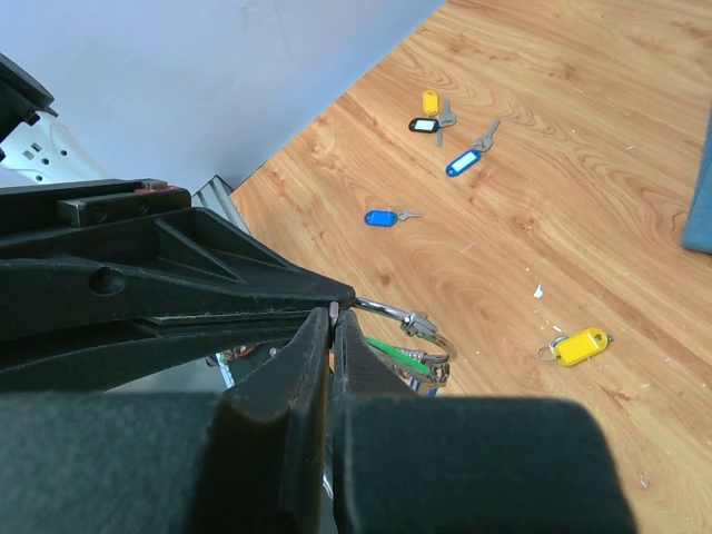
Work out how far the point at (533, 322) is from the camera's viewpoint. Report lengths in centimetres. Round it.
43 cm

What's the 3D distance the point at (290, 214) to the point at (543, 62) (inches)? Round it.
16 in

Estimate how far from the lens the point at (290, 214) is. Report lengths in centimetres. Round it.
66 cm

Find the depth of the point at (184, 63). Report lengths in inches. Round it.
26 in

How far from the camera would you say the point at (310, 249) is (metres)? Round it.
0.61 m

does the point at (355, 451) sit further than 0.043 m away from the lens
no

